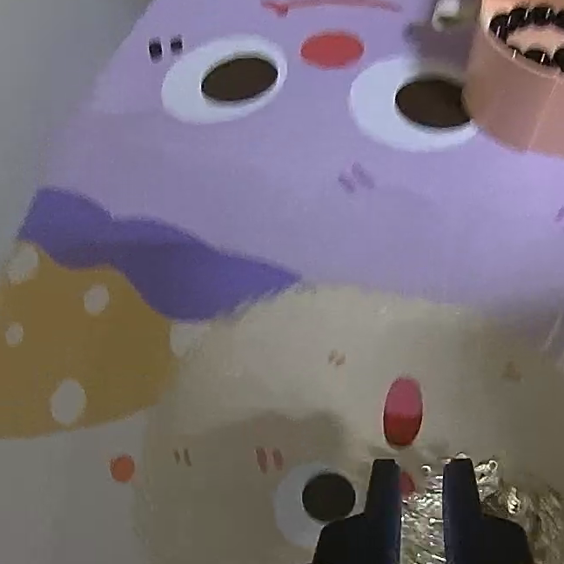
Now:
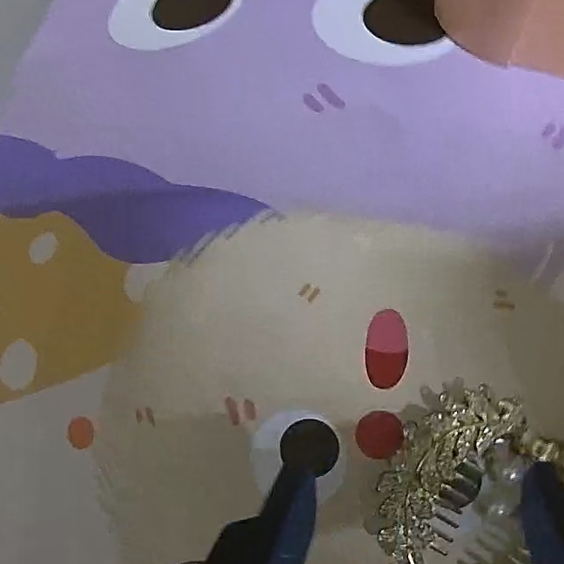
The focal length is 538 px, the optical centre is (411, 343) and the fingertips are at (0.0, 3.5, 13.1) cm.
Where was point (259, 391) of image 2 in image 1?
[287, 443]
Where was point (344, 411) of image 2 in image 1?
[361, 466]
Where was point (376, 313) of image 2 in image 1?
[395, 380]
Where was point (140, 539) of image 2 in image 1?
out of view
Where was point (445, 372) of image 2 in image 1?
[452, 436]
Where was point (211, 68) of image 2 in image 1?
[255, 143]
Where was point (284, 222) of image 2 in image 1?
[315, 292]
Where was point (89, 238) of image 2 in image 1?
[138, 294]
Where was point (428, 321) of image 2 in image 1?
[442, 389]
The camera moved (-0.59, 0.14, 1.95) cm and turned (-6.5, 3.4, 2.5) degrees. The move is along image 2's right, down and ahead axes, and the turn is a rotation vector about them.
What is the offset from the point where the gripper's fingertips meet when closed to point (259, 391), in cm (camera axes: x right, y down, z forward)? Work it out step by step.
In image 1: (287, 443)
Lens distortion: small
Without the rotation = (287, 443) rotated by (6.5, -3.4, -2.5) degrees = (258, 388)
Disparity in y = 388 − 391 = -3 px, too small to triangulate
Depth ≈ 16.1 cm
Right of the camera ≈ -4.7 cm
Down from the camera ≈ 1.5 cm
From the fingertips = (right, down, depth) − fingertips = (-4.7, 1.5, 16.1) − (0.0, 3.5, 13.1) = (-4.7, -2.0, 3.0) cm
Between the fingers? no
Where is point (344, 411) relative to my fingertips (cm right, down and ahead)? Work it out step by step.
In image 1: (361, 466)
Lens distortion: small
Without the rotation = (361, 466) rotated by (6.5, -3.4, -2.5) degrees = (334, 406)
Disparity in x = 334 − 344 = -10 px
Pixels from centre = 334 − 411 = -77 px
Depth = (focal length × move right − pixels from centre × move ahead) ÷ disparity = (538 × (-0.59) − (-77) × 1.95) ÷ (-10) = (-317.42 − (-150.15)) ÷ (-10) = -167.27 ÷ (-10) = 16.7 cm
Right of the camera = (x − centre x) × depth ÷ focal length = (344 − 411) × 16.7 ÷ 538 = -2.1 cm
Down from the camera = (y − centre y) × depth ÷ focal length = (411 − 343) × 16.7 ÷ 538 = 2.1 cm
From the fingertips = (right, down, depth) − fingertips = (-2.1, 2.1, 16.7) − (0.0, 3.5, 13.1) = (-2.1, -1.4, 3.6) cm
Between the fingers? no
